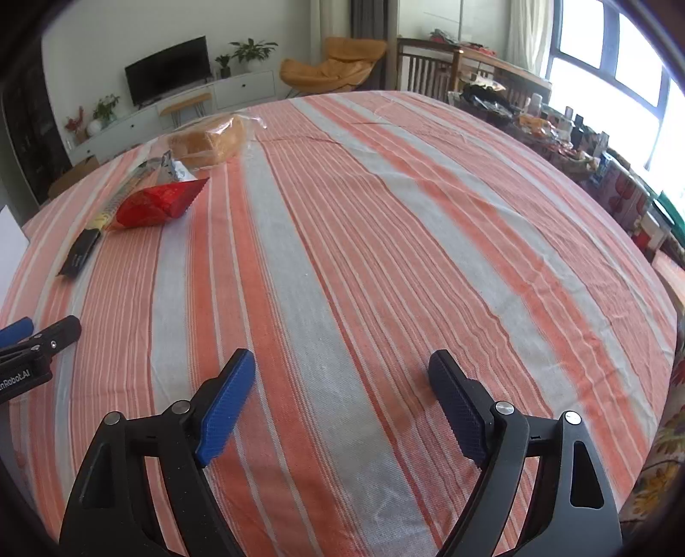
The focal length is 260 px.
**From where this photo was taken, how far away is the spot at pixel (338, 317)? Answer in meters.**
0.135 meters

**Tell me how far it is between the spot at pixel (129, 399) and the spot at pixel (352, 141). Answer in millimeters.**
317 millimeters

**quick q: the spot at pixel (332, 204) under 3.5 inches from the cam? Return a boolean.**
false

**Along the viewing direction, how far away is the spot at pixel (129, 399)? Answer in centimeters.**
10.0 centimeters

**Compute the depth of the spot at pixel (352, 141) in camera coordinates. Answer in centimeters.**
27.6 centimeters

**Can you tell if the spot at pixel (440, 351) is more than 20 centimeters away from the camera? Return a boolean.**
false

